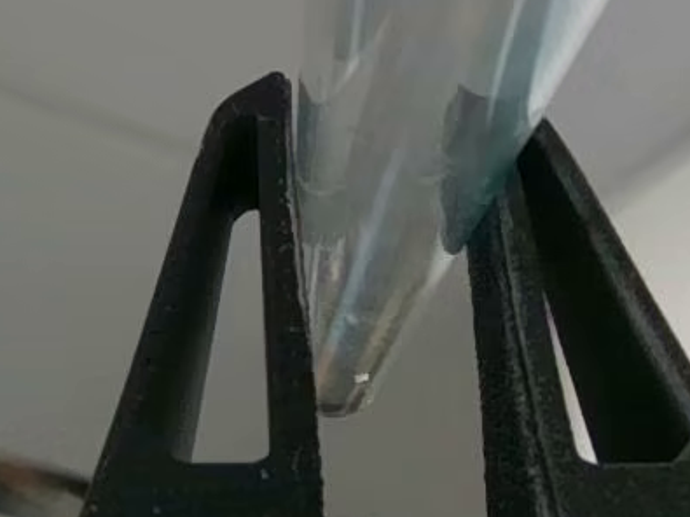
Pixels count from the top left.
Would you say the spot at pixel 14,301 sits under 320 mm away from the camera?
no
Distance, the spot at pixel 231,28 to the spot at pixel 659,48? Report lengths in millimeters.
185 mm
please estimate depth for the spot at pixel 231,28
Report lengths in millimeters.
477 mm
